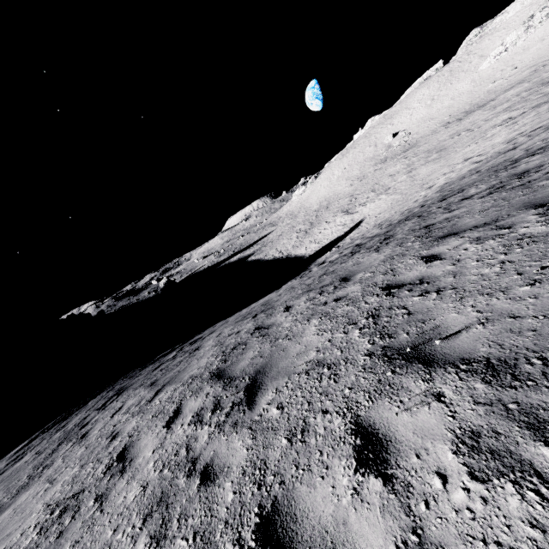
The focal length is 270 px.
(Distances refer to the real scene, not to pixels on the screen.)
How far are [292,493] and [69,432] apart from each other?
10080 millimetres

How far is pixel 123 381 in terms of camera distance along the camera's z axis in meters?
13.4

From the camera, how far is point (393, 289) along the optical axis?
501 cm

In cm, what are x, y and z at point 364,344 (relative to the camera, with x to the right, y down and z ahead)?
(127, 98, 385)

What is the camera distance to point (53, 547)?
12.0 ft

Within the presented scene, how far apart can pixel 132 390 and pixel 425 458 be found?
9.89m

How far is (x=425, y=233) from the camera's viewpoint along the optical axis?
7383 millimetres

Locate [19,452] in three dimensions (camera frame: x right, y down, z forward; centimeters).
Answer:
(-979, 683, 1053)

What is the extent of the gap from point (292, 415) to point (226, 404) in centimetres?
161

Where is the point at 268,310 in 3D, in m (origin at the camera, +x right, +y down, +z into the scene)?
(-0.20, 1.27, 9.80)

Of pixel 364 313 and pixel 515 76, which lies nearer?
pixel 364 313

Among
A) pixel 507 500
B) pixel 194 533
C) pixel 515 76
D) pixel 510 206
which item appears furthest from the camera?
pixel 515 76

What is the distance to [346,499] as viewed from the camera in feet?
7.02

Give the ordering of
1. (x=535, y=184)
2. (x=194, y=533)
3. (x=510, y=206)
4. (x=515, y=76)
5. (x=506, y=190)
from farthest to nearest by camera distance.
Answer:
(x=515, y=76) > (x=506, y=190) > (x=535, y=184) > (x=510, y=206) > (x=194, y=533)

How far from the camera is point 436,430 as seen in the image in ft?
7.23

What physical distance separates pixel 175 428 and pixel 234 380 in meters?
1.25

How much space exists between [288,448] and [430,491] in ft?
4.70

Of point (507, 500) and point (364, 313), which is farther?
point (364, 313)

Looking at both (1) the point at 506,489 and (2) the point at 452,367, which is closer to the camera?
(1) the point at 506,489

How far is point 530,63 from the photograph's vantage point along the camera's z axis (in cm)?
3994

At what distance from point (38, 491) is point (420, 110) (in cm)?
7614

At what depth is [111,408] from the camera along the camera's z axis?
880 centimetres

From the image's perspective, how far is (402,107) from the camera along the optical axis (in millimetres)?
66562
